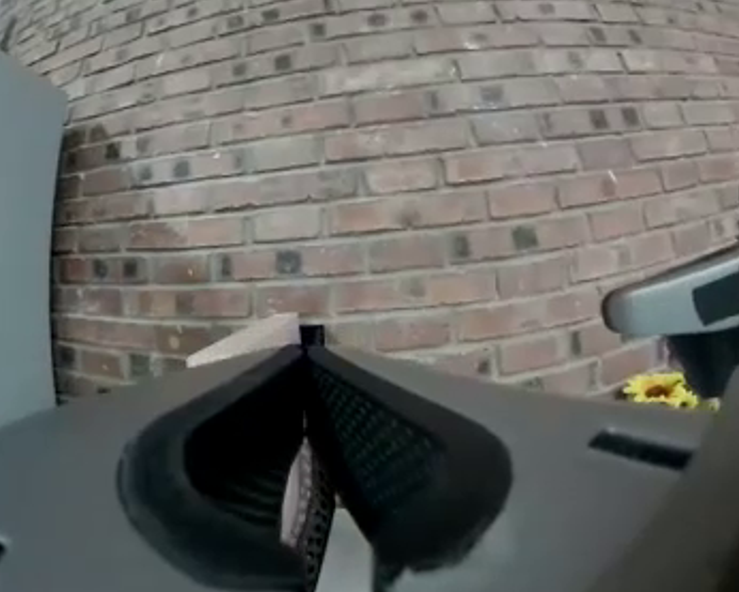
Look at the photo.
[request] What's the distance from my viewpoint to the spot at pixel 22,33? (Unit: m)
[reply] 0.370 m
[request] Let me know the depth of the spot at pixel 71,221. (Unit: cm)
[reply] 45.4 cm
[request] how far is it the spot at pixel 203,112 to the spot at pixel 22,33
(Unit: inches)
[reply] 31.7 in
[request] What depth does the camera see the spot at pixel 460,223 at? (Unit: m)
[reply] 0.483 m
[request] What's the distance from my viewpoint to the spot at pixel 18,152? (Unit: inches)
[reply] 11.2 in
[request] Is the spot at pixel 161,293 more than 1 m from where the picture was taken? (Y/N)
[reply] N
